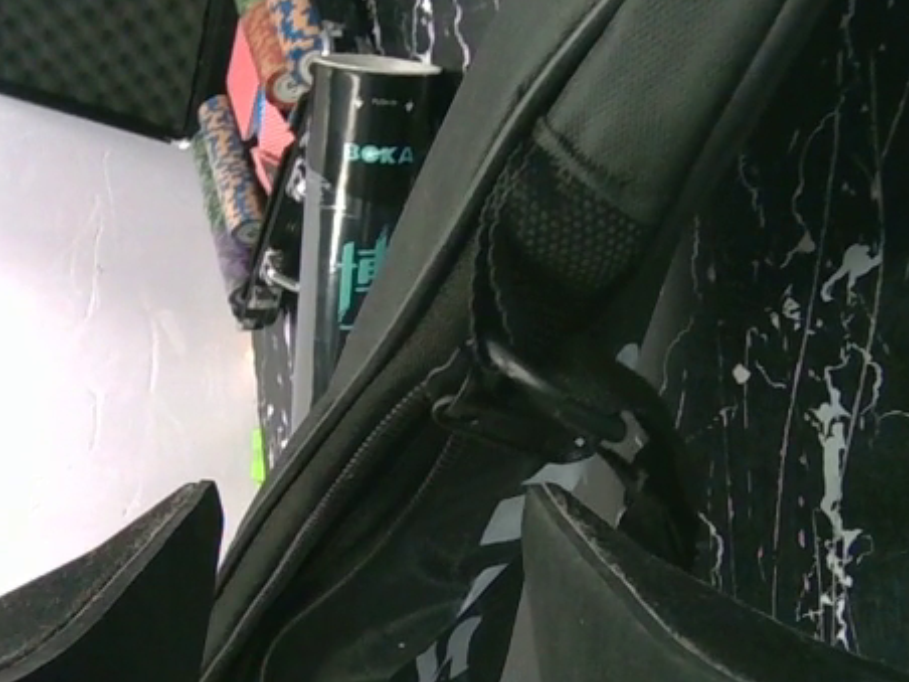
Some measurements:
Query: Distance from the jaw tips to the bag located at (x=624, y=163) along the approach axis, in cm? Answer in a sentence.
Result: The along-axis distance from the fingertips to the bag located at (x=624, y=163) works out to 3.3 centimetres.
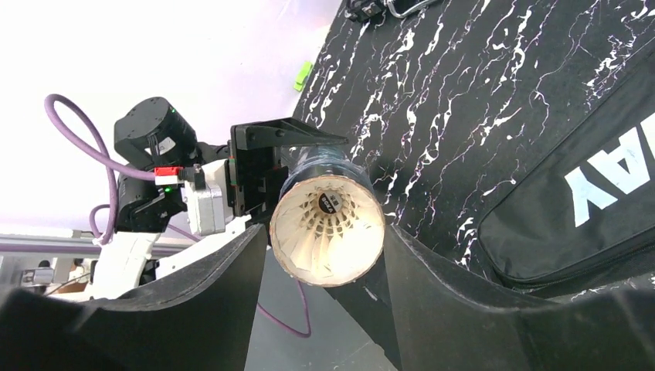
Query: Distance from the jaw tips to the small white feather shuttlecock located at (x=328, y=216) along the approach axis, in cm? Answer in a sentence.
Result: The along-axis distance from the fingertips to the small white feather shuttlecock located at (x=328, y=216) works out to 4.6 centimetres.
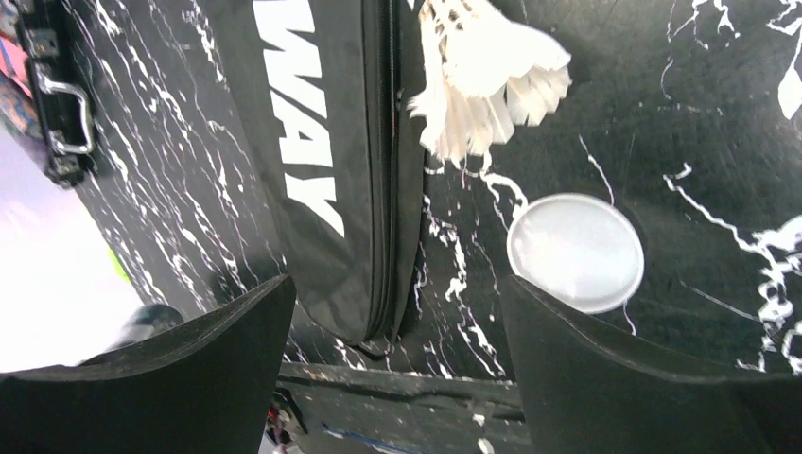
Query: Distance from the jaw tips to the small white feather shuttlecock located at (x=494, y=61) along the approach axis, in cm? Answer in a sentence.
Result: The along-axis distance from the fingertips to the small white feather shuttlecock located at (x=494, y=61) works out to 5.8 centimetres.
